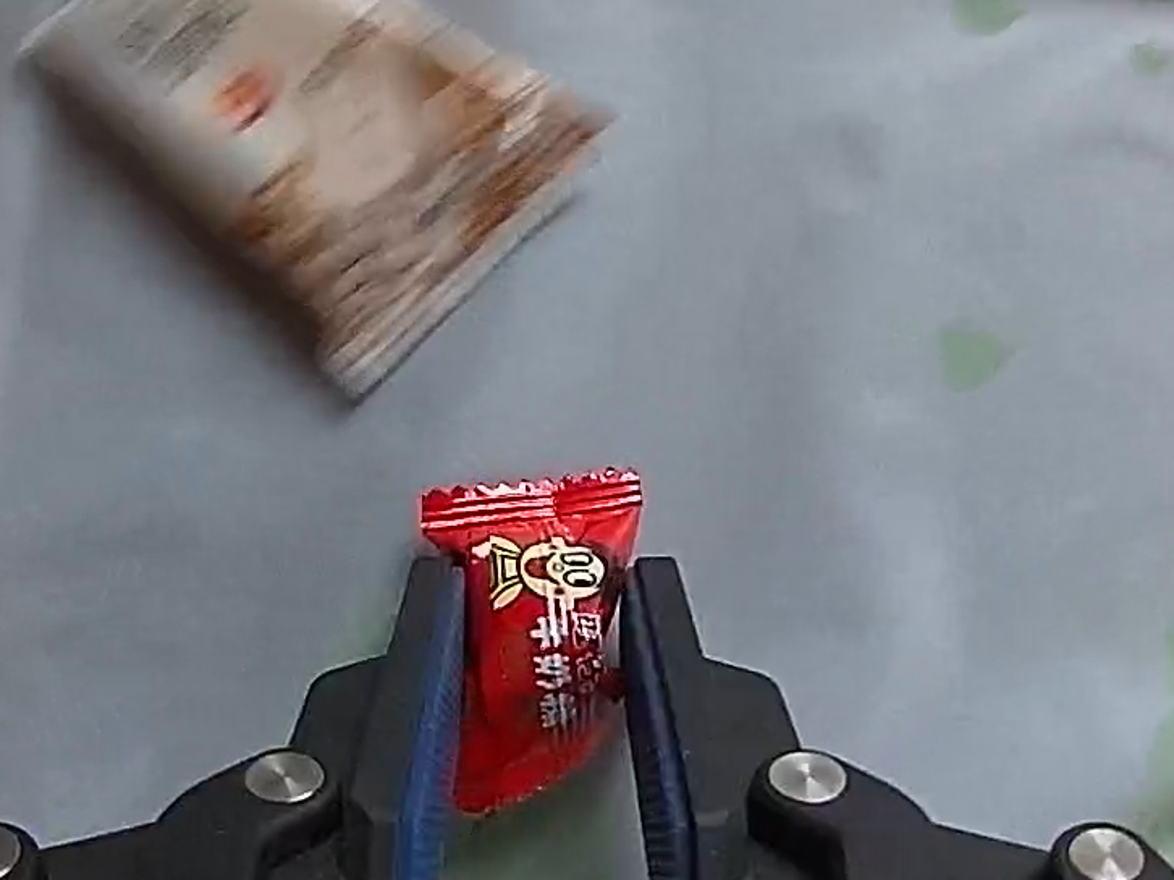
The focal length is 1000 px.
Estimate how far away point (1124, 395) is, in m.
0.136
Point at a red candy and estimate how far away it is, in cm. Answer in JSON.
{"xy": [536, 625], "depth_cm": 11.1}
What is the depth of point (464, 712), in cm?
11.0
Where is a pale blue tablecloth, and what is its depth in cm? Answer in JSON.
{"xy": [888, 99], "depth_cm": 15.3}
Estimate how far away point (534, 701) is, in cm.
11.0
